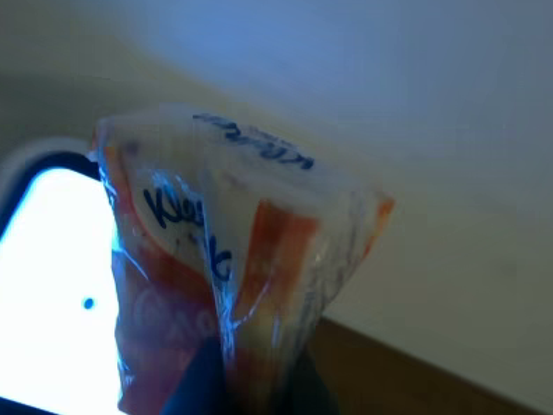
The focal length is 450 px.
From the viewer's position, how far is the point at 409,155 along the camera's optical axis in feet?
0.639

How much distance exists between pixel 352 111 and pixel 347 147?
0.019 meters

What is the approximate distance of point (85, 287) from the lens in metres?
0.149

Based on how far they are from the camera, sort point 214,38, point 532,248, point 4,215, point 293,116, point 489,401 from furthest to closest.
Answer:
point 489,401
point 532,248
point 293,116
point 214,38
point 4,215

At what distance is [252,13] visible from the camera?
16.0 centimetres

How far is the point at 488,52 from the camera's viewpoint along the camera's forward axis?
0.519ft

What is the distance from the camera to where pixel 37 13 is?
0.569 feet

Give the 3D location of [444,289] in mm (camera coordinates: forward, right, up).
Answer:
(256, 92, -45)

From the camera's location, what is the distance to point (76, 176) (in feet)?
0.509

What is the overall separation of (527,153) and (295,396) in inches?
6.22

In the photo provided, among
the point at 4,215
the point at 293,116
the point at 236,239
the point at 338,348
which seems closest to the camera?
the point at 236,239

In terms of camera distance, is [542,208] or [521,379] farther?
[521,379]

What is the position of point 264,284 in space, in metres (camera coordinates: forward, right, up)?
(0.077, -0.002, -0.013)

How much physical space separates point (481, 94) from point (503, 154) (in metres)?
0.031

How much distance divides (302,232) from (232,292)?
17 mm

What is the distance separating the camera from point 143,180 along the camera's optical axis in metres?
0.098

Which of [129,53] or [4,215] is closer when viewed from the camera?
[4,215]

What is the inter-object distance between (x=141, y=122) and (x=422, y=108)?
11.7 centimetres

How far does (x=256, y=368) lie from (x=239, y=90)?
5.20 inches

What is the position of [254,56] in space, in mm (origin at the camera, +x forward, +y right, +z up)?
(173, -9, 58)

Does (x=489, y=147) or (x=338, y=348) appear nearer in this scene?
(x=489, y=147)

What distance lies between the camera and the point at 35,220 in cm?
14.6

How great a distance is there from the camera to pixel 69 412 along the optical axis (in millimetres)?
132
